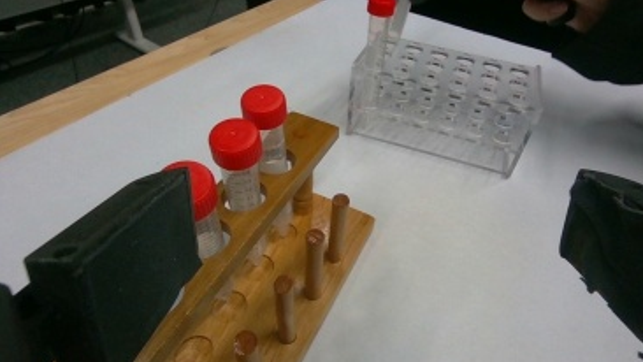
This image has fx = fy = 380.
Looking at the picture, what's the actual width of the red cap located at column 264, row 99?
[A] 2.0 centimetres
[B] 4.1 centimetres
A
